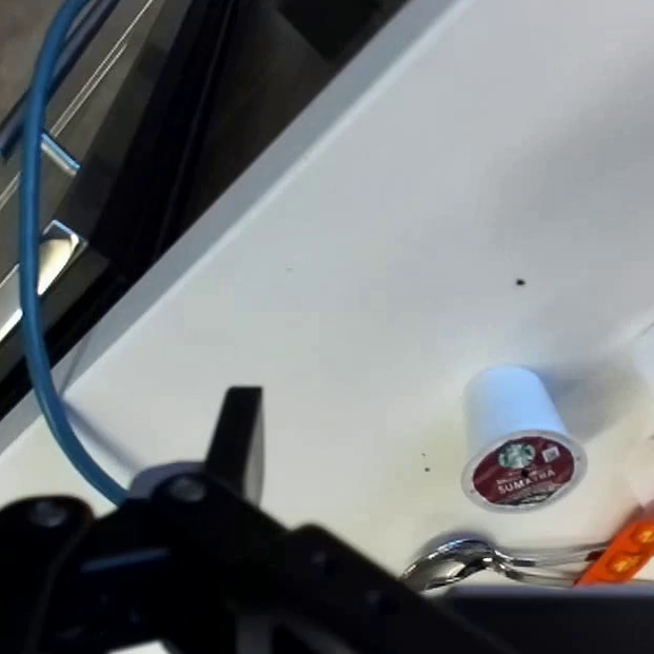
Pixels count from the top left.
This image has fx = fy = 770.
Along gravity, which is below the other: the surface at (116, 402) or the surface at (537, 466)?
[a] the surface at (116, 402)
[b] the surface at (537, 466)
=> a
